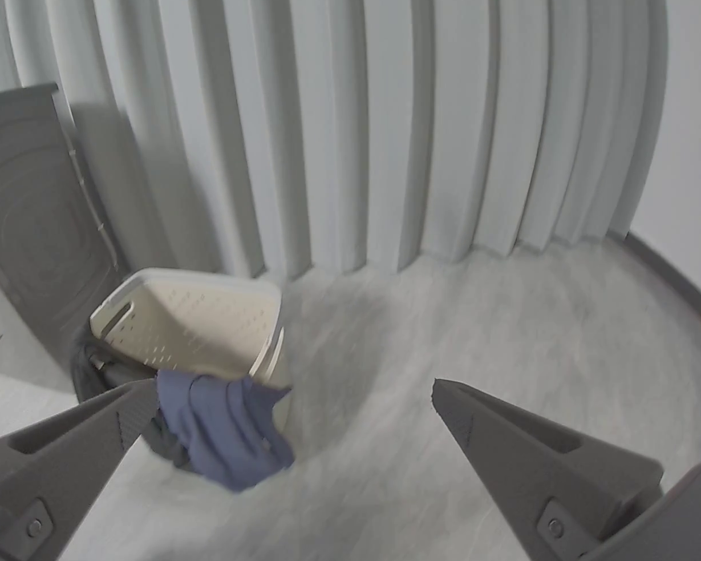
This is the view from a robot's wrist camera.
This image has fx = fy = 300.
distance between the basket at [187, 321] and the blue garment at [224, 424] (mm) = 393
the blue garment at [224, 424] depth from viewpoint (mm) = 371
true distance the spot at [376, 210] to the spot at [323, 449] (mm) = 745
